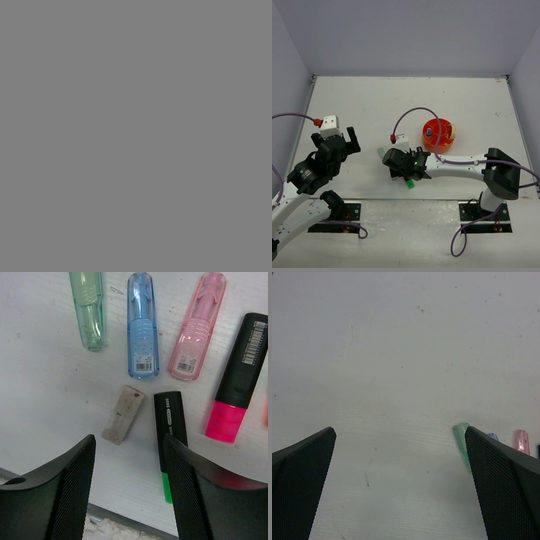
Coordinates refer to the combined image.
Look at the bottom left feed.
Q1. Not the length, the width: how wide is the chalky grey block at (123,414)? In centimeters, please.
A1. 2.0 cm

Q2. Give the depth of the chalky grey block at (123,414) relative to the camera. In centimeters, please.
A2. 20.2 cm

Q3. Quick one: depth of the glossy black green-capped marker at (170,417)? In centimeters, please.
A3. 19.2 cm

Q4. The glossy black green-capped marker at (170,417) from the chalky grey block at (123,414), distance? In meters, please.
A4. 0.042 m

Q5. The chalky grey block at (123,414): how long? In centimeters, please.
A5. 5.6 cm

